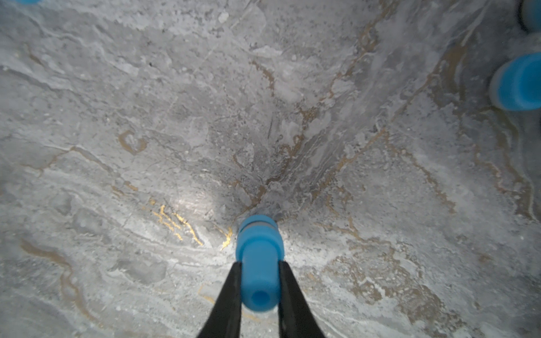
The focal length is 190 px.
In the depth comparison of the small blue plastic stamp at pixel (259, 246) and the spot at (144, 206), the closer one is the small blue plastic stamp at pixel (259, 246).
The distance between the camera and the marble table at pixel (146, 117) comes out to 10cm.
The spot at (69, 219) sits 11cm from the camera.
From the spot at (144, 206) to the marble table at pixel (146, 117) it is 5cm.
In this image, the depth of the spot at (110, 228) is roughly 12cm.
The spot at (394, 201) appears at a camera distance of 12cm.
